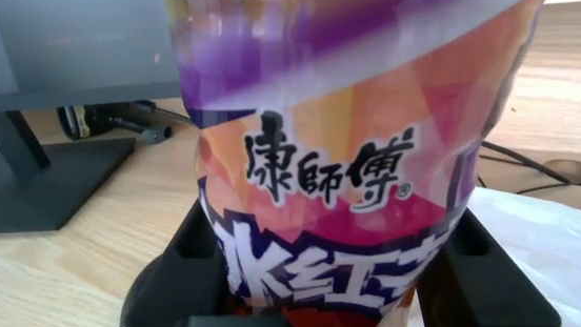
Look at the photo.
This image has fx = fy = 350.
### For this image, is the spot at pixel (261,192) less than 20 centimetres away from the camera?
Yep.

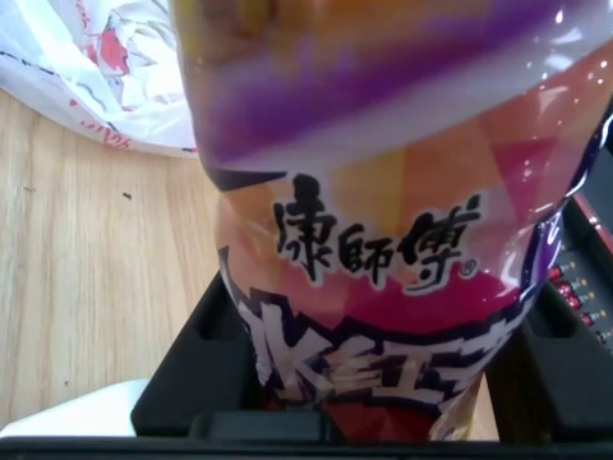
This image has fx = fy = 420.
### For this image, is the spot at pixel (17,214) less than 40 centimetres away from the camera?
Yep.

